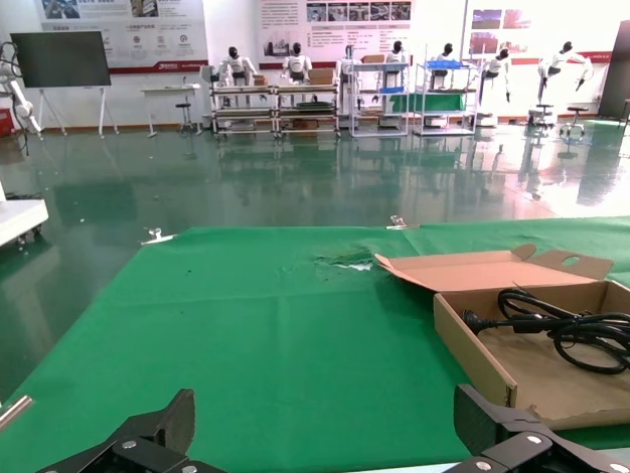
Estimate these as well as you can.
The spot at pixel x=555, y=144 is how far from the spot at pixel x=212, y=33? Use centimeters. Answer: ~456 cm
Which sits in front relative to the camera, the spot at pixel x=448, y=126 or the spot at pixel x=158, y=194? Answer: the spot at pixel x=158, y=194
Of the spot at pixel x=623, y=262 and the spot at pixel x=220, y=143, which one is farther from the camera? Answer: the spot at pixel x=220, y=143
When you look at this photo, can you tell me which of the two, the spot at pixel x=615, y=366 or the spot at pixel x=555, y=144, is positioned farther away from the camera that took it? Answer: the spot at pixel x=555, y=144
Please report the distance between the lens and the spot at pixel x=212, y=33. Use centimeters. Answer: ~527 cm
